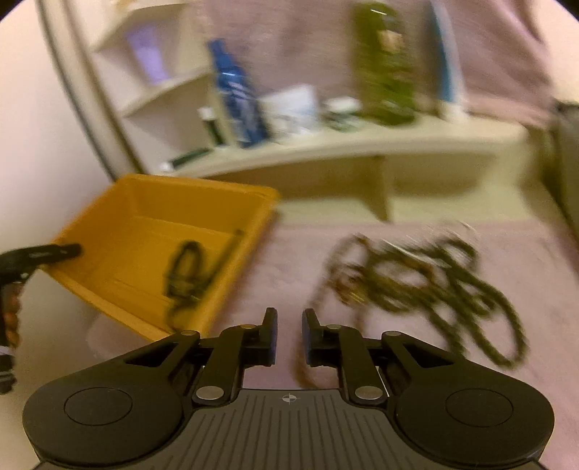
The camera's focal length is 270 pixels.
Q1. Depth reading at pixel <383, 319> in cm? Tell me briefly.
A1. I'd estimate 20.3 centimeters.

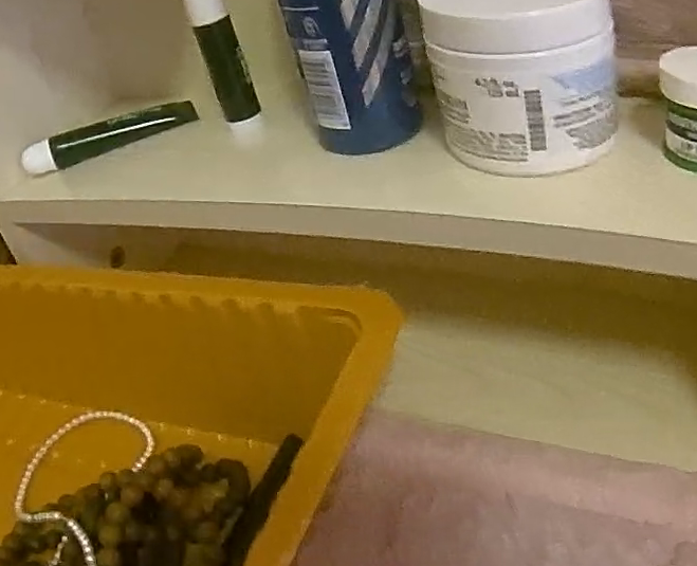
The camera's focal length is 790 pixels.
Q2. Depth reading at pixel <153, 170> in cm? Tell me briefly.
A2. I'd estimate 32.6 centimeters.

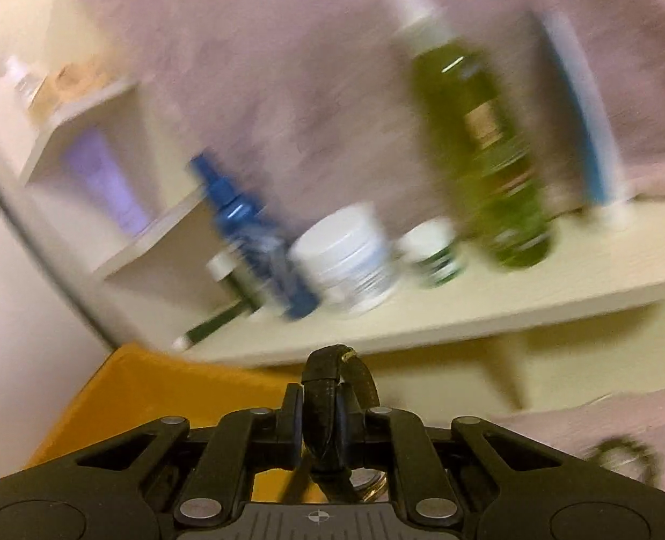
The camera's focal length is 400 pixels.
Q3. Depth reading at pixel <257, 228> in cm? Tell me briefly.
A3. I'd estimate 29.7 centimeters.

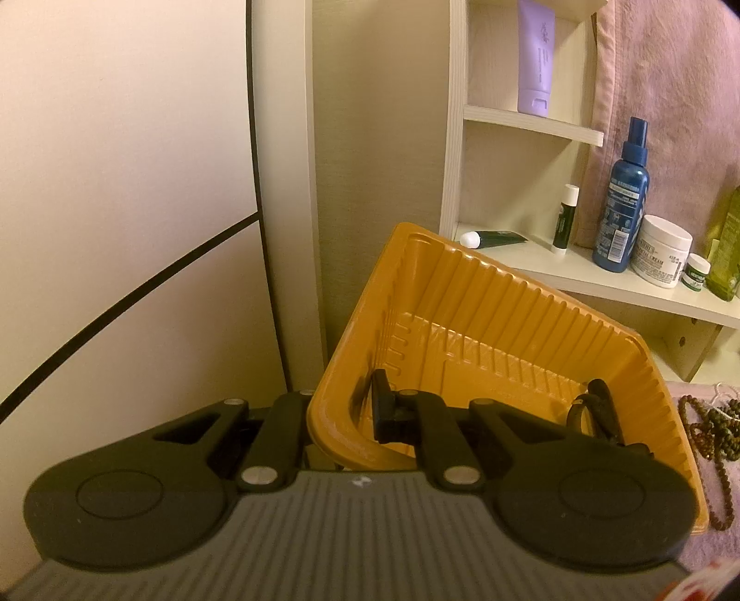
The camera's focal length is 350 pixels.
Q4. Depth reading at pixel <502, 200> in cm? Tell me briefly.
A4. I'd estimate 34.3 centimeters.

